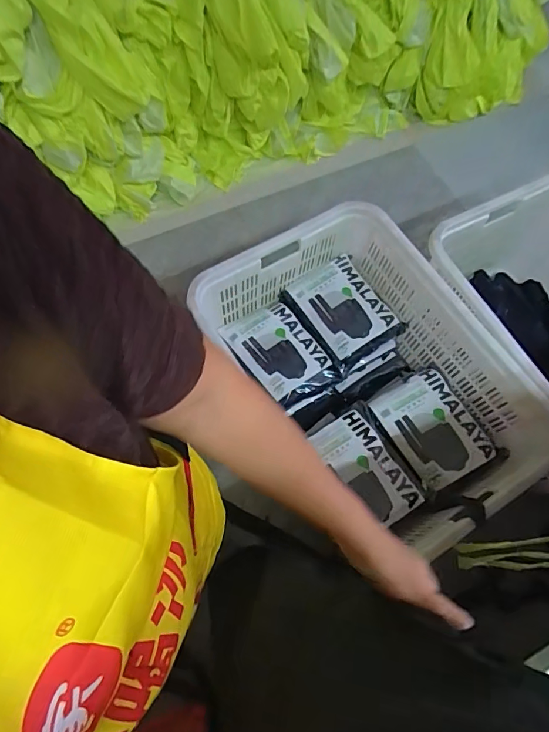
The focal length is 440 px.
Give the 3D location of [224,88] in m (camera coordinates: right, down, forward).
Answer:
(-0.160, -0.873, 1.426)

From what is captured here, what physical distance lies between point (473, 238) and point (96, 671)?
54.19 inches

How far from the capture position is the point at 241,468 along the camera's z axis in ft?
1.195

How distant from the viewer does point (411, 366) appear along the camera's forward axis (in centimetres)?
130.7

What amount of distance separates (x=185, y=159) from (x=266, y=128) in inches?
12.14

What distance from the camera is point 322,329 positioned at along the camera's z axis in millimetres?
1238

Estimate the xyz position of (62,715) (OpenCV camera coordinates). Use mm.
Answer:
(-102, 168, 197)

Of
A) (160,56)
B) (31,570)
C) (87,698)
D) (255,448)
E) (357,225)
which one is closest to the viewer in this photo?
(31,570)

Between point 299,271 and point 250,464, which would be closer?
point 250,464

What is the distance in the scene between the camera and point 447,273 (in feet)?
3.753

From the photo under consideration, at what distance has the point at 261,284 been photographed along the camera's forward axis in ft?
3.934

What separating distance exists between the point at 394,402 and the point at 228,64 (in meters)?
1.133

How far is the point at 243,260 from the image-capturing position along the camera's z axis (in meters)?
1.103

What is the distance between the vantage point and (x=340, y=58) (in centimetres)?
153.0

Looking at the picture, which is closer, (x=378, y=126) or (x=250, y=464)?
(x=250, y=464)

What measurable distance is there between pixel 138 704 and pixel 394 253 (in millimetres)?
1119

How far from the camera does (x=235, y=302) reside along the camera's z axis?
1.187 m

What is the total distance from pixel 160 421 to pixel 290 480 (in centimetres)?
11.9

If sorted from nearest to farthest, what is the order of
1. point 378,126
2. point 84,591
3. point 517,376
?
point 84,591 < point 517,376 < point 378,126

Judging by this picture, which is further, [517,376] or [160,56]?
[160,56]

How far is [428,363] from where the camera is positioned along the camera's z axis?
1.253 meters

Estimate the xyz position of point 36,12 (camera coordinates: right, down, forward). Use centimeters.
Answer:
(-60.3, -89.1, 113.6)

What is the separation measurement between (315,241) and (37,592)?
1129 mm
